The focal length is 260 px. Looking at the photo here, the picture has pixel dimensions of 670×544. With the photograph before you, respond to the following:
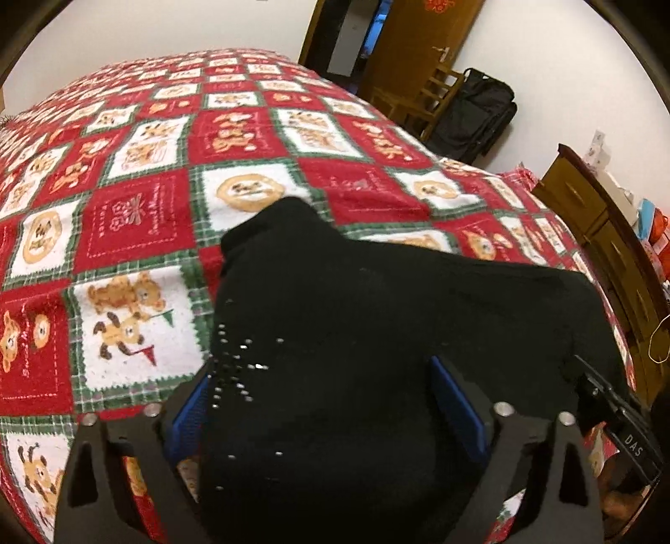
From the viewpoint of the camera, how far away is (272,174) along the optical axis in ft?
0.650

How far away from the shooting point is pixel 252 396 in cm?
9.0

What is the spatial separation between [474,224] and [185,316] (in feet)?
0.866

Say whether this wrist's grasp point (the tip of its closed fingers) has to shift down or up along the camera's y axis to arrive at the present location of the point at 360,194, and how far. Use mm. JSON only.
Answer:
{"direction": "up", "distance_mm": 107}

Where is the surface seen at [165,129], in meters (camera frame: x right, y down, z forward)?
(-0.194, -0.187, 0.219)

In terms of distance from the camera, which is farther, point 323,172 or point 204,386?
point 323,172

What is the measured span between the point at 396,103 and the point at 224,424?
73.01 inches

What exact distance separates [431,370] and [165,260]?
157 millimetres

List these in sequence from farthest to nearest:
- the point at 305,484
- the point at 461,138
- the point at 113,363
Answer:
1. the point at 461,138
2. the point at 113,363
3. the point at 305,484

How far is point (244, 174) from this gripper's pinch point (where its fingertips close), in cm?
15.7

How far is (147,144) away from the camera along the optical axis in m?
0.196

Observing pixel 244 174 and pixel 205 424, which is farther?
pixel 244 174

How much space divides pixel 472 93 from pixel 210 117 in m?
1.861

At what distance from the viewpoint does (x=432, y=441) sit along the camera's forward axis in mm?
82

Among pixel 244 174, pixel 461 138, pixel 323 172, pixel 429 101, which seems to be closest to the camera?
pixel 244 174

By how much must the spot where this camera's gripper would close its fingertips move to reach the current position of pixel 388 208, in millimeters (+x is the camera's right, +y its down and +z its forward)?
(51, -99, 72)

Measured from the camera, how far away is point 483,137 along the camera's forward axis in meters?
1.237

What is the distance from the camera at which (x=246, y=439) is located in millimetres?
79

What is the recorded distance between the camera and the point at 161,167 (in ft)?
0.584

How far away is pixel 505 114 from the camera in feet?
3.465

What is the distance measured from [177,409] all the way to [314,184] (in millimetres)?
188

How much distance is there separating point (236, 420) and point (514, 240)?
0.297 m

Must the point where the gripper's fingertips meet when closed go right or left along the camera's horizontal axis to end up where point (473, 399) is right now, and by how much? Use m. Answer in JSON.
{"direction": "right", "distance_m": 0.050}

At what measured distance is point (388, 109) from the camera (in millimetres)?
1434

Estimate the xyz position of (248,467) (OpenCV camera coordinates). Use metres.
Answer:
(-0.028, 0.065, 0.071)

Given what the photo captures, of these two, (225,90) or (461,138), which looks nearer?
(225,90)

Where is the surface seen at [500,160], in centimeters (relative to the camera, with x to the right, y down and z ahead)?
(118.2, -85.1, 130.0)
